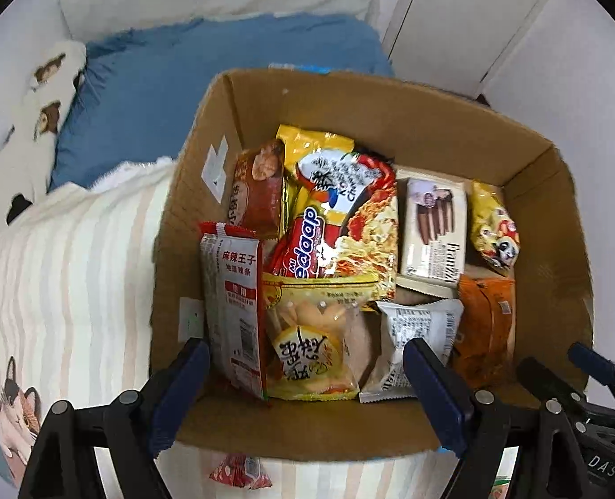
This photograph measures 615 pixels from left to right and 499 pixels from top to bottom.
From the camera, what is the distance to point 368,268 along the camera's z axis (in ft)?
0.682

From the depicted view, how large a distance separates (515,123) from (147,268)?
36.6cm

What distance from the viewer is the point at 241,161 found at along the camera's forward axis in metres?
0.243

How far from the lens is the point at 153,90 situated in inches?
27.87

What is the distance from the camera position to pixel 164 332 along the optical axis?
0.135 m

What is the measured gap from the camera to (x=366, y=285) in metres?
0.171

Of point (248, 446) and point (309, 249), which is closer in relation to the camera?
point (248, 446)

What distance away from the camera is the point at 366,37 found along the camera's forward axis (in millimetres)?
856

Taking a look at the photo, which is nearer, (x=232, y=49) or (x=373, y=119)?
(x=373, y=119)

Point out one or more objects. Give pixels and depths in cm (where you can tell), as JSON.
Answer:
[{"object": "striped blanket", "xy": [63, 283]}, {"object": "small red packet", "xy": [240, 471], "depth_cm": 16.3}, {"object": "brown snack bag", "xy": [258, 189], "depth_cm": 21.9}]

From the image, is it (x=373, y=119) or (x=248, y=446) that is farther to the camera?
(x=373, y=119)

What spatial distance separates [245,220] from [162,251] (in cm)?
9.2

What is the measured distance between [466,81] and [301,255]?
208.0cm

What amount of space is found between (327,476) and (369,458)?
13.0 cm

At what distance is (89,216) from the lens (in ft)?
0.722

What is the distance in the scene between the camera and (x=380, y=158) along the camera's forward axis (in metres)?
0.247

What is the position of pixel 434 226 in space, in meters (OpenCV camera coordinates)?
(0.113, -0.021, 0.226)

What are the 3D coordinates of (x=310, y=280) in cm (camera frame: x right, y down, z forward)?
(0.2, 1.9, 17.2)
